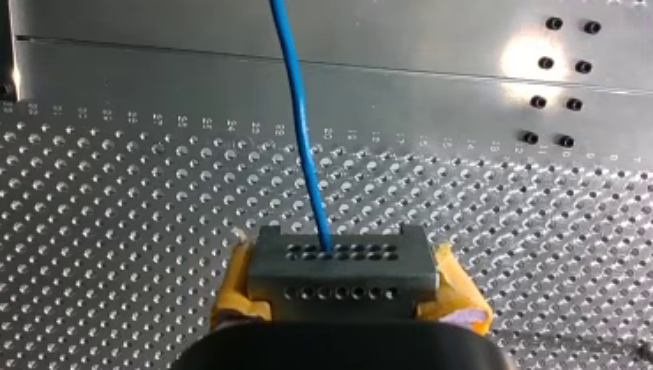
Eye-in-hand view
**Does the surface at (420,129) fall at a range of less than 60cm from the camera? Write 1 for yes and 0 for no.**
1

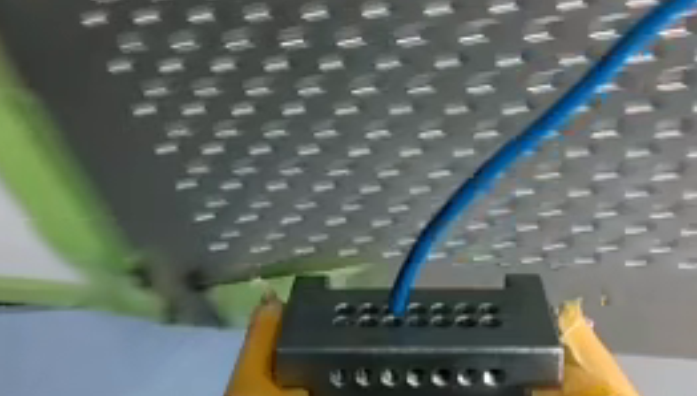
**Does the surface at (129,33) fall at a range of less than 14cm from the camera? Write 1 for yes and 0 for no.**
0

